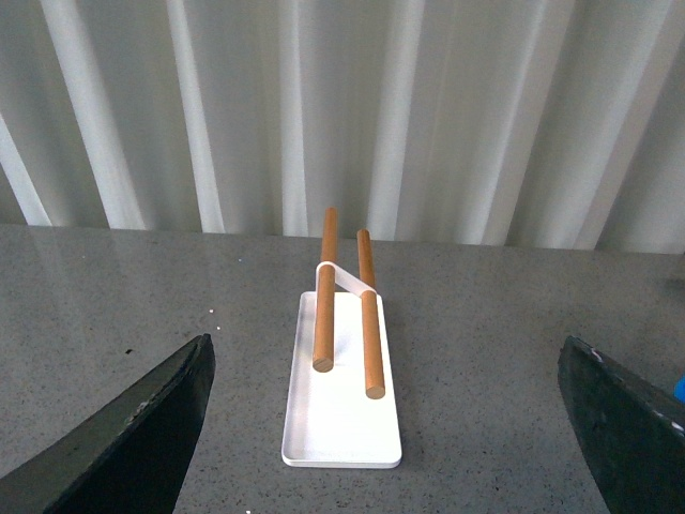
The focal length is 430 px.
In the wrist cam, what up/down offset separates the end effector's pointing axis from the white tray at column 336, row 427?
Answer:
0.264 m down
How far to go forward till I'm level with the white tray?
Answer:
Approx. 0.192 m
Check whether the white tray lies right of the TCP. Write 1 for yes and 0 for no.
Answer:
0
